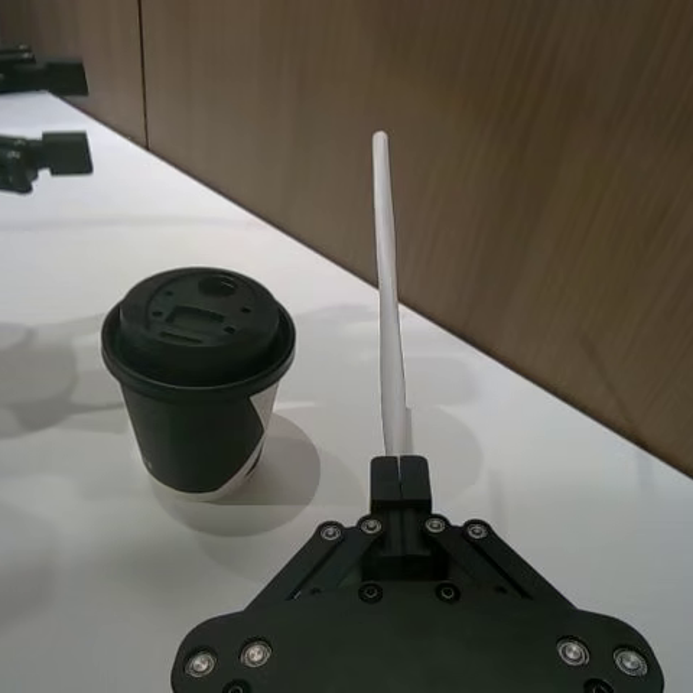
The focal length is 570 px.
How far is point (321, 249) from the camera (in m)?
0.537
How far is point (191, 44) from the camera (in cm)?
54.1
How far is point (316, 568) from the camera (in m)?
0.132
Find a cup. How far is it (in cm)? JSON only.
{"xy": [197, 340], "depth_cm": 24.6}
